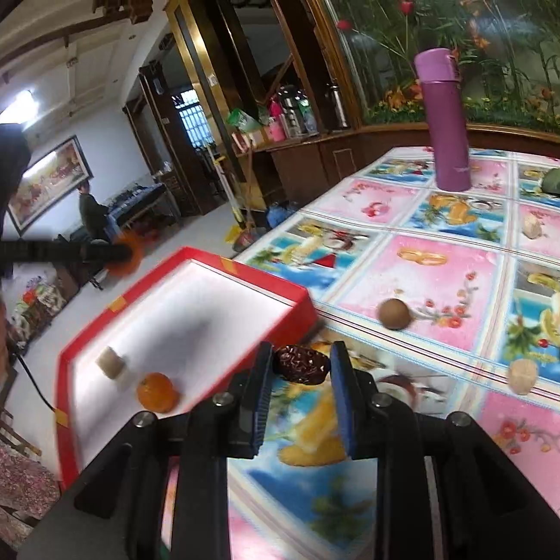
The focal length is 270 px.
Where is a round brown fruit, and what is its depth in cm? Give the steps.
Location: (393, 312)
Opposite edges: (379, 322), (408, 307)
Size in the image = sqrt((408 - 379)^2 + (322 - 307)^2) = 33 px
Physical size ≈ 2.3 cm
Distance = focal length * physical size / size in the image = 270 * 2.3 / 33 = 18.8 cm
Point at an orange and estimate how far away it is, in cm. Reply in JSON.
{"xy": [156, 391], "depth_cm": 15.8}
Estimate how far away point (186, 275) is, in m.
0.342
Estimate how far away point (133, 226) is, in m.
3.389
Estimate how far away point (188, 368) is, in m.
0.199
